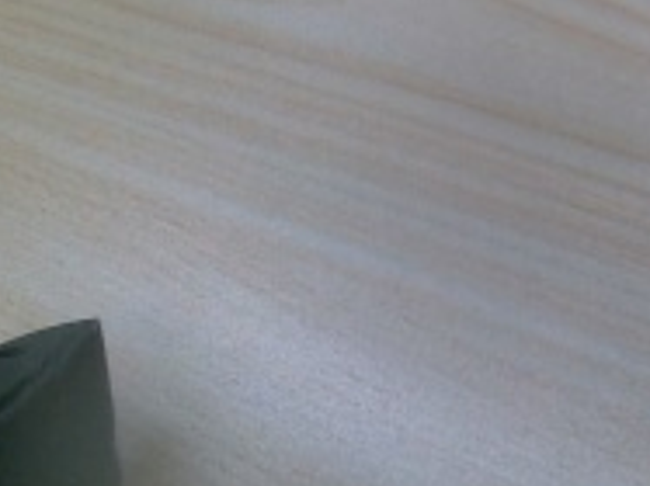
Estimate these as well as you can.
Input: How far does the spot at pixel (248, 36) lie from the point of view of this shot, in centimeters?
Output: roughly 14.6 cm
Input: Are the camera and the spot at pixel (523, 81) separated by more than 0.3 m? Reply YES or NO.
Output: NO
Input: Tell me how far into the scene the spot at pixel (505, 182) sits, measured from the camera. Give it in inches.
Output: roughly 4.9 in
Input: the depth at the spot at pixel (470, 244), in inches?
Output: roughly 4.7 in
